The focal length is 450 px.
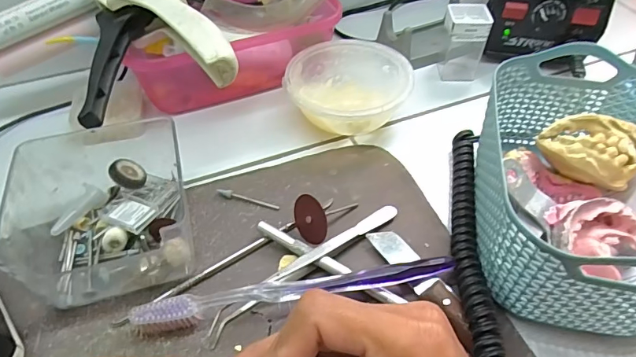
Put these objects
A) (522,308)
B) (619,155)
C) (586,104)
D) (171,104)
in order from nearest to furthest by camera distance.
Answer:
(522,308), (619,155), (586,104), (171,104)

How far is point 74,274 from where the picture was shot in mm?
278

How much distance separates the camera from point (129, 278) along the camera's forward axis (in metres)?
0.273

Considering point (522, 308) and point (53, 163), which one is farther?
point (53, 163)

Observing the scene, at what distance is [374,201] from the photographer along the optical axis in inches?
12.78

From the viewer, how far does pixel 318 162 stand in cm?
35.3

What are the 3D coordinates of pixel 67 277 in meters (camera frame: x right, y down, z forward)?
(-0.155, 0.062, 0.276)

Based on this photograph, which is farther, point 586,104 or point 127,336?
point 586,104

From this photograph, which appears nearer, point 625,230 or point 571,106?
point 625,230

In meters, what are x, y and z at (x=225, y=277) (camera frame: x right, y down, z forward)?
(-0.059, 0.063, 0.284)

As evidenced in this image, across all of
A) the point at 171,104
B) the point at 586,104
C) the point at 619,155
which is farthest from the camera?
the point at 171,104

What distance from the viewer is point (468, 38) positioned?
391 millimetres

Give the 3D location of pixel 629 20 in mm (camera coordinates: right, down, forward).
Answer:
(362, -183, 518)

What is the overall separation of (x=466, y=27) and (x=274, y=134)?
0.191 metres

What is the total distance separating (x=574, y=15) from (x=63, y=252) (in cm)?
44.7

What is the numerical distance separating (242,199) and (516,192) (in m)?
0.185

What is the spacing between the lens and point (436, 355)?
158 mm

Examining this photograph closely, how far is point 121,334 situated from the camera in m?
0.259

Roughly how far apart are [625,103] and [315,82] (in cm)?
22.4

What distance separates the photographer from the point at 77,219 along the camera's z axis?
29.8cm

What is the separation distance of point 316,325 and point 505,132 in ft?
0.840

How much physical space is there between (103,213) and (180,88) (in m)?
0.135

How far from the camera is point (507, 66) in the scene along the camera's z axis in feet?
1.012
